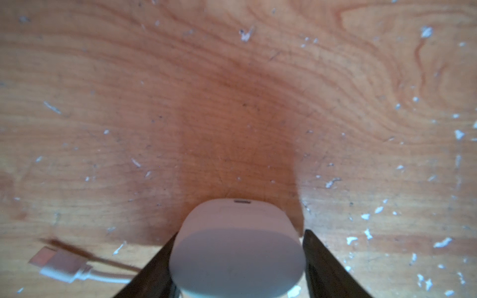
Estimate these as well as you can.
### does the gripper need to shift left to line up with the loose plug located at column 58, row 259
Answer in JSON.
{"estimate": true}

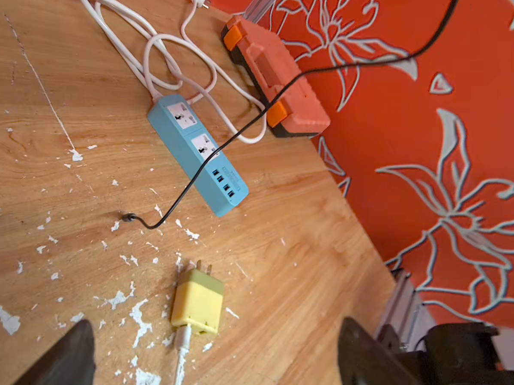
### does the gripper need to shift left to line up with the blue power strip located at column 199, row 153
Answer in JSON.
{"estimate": true}

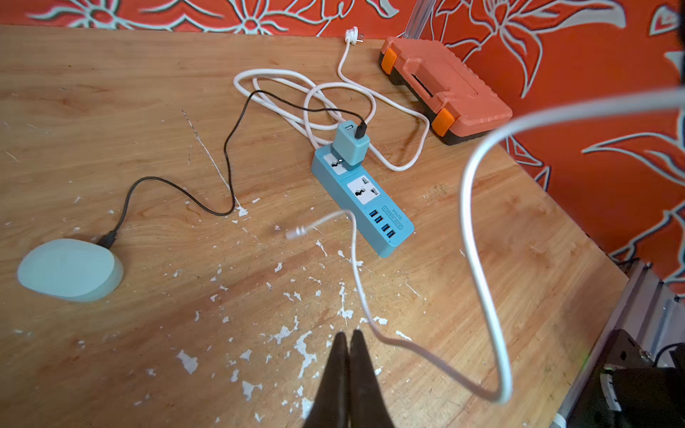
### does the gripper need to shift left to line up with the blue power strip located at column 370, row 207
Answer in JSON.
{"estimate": false}

